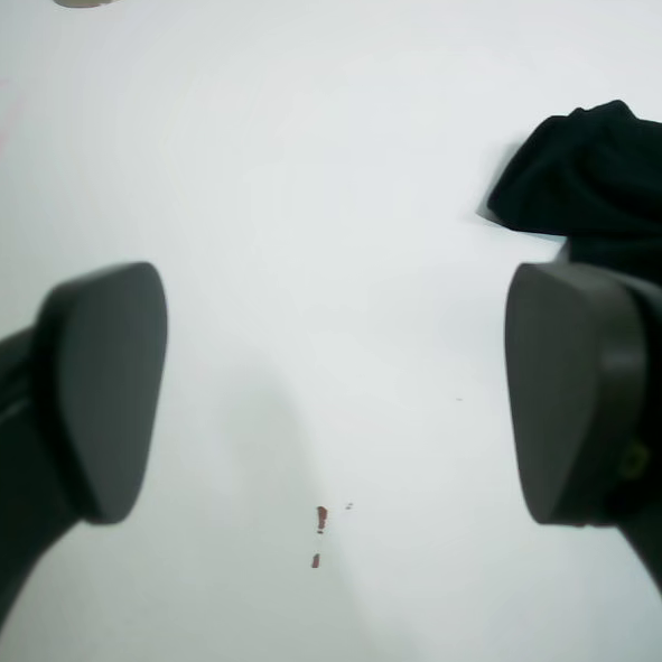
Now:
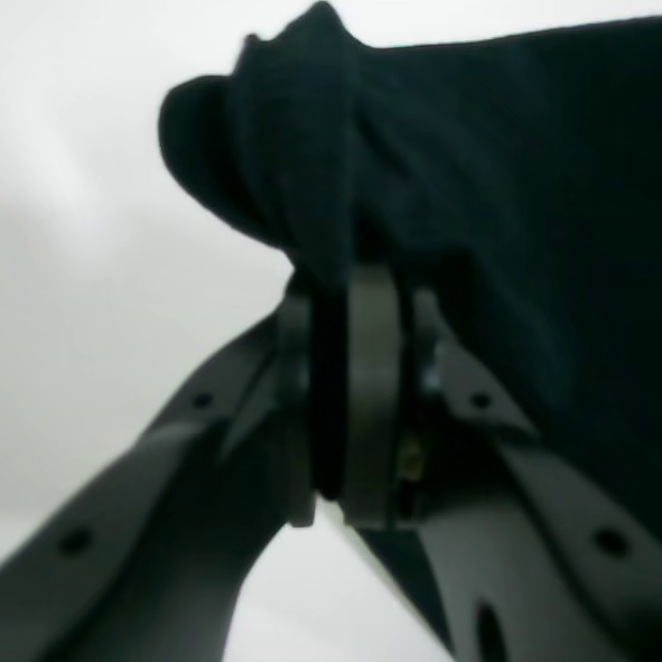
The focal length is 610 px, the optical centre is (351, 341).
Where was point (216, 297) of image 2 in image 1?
[285, 137]
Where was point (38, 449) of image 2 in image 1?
[162, 202]
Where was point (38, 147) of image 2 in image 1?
[182, 67]
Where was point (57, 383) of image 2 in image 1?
[178, 173]
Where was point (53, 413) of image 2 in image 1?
[173, 186]
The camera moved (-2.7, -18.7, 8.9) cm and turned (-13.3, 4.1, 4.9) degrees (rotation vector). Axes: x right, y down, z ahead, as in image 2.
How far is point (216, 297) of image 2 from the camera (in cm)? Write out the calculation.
Match in image 1: (285, 137)
Lens distortion: small
Without the rotation = (285, 137) rotated by (13.3, -4.1, -4.9) degrees = (204, -31)
Disparity in y = -31 - 297 = -328 px
Pixels from centre = -31 - 341 = -372 px
Depth = (focal length · move down - pixels from centre · move ahead) / disparity = (610 · (-18.7) - (-372) · 8.9) / (-328) = (-11407 - (-3310.8)) / (-328) = -8096.2 / (-328) = 24.7 cm
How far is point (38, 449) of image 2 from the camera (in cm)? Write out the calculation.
Match in image 1: (162, 202)
Lens distortion: small
Without the rotation = (162, 202) rotated by (13.3, -4.1, -4.9) degrees = (75, 57)
Disparity in y = 57 - 449 = -392 px
Pixels from centre = 57 - 341 = -284 px
Depth = (focal length · move down - pixels from centre · move ahead) / disparity = (610 · (-18.7) - (-284) · 8.9) / (-392) = (-11407 - (-2527.6)) / (-392) = -8879.4 / (-392) = 22.7 cm
